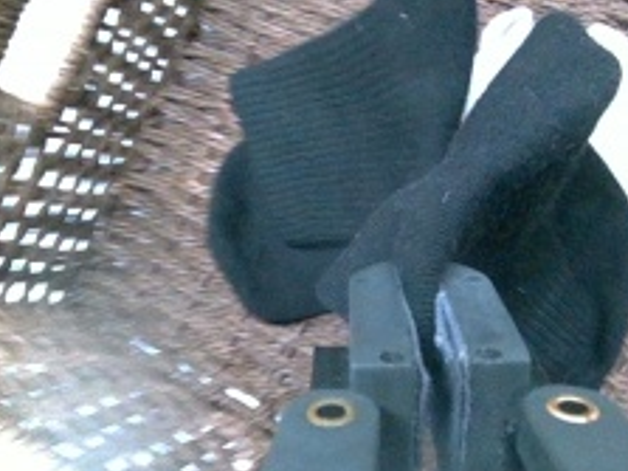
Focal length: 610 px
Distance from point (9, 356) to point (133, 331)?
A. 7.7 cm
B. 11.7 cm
A
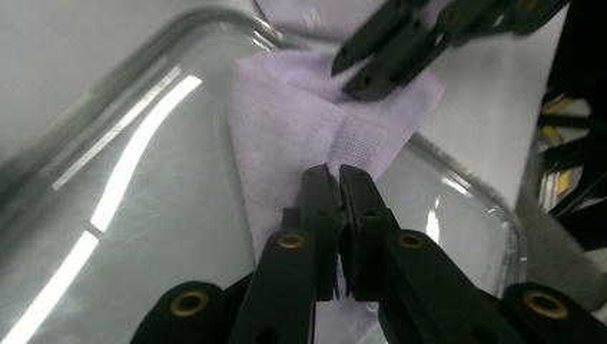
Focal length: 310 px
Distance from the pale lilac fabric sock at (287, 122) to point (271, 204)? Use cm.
2.9 cm
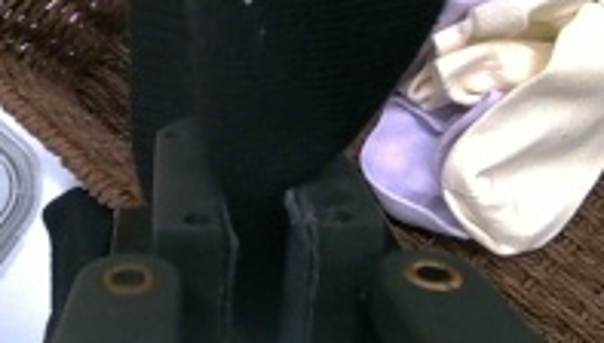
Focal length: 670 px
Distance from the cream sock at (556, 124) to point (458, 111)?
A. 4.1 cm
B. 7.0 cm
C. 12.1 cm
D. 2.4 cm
A
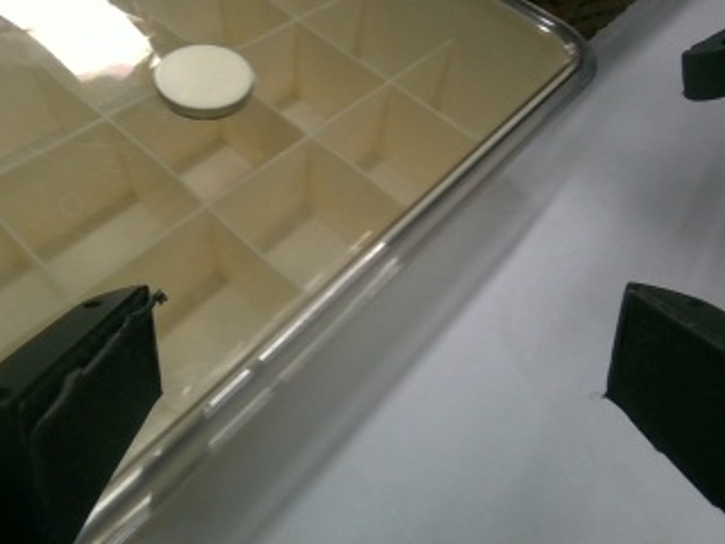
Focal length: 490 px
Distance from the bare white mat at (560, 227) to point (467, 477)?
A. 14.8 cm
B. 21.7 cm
A
